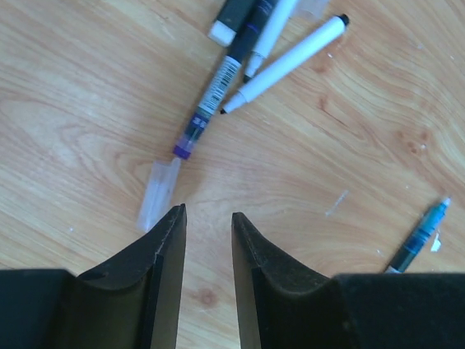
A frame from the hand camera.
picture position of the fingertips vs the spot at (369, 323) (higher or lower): higher
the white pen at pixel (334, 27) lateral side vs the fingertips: right
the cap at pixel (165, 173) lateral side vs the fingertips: left
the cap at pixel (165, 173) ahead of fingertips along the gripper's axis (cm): 4
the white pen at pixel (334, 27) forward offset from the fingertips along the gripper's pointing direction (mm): 91
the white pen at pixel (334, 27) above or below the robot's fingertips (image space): above
